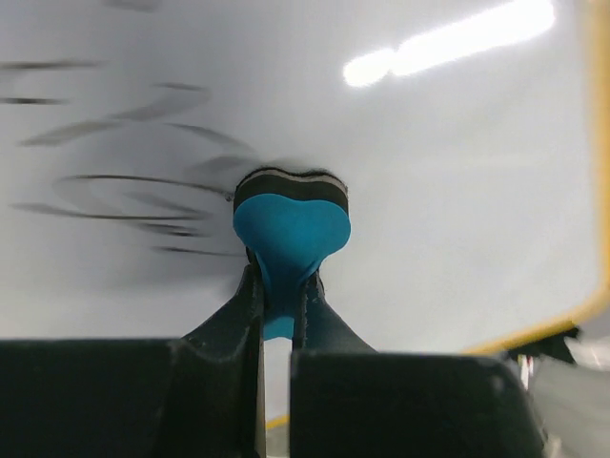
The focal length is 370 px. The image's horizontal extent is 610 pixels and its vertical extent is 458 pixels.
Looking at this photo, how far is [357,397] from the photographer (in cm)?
3.5

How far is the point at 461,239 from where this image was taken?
164 mm

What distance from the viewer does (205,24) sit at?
3.95 inches

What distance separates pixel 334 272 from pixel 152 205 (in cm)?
8.0

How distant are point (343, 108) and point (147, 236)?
3.37 inches

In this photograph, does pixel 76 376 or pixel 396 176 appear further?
pixel 396 176

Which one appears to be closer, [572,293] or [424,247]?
[424,247]

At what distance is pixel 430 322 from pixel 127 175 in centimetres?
16.1

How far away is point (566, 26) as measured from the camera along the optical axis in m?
0.113

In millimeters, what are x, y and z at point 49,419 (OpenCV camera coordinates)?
(-22, 16, 32)

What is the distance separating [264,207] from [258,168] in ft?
0.067

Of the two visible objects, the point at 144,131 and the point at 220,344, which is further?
the point at 144,131

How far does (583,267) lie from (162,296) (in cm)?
19.9

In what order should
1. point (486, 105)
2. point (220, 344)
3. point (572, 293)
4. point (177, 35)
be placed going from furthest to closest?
point (572, 293)
point (486, 105)
point (177, 35)
point (220, 344)

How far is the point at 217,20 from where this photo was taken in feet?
0.328

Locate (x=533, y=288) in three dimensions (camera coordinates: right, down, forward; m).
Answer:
(0.114, 0.028, 0.184)

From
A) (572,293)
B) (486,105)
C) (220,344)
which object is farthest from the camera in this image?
(572,293)

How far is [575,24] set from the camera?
113 mm

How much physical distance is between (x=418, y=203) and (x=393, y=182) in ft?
0.053

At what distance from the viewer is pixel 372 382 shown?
0.117 ft

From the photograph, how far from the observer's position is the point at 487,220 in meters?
0.159

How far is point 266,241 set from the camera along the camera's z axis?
12.1 centimetres

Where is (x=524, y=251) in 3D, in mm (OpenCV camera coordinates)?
(102, 9, 171)
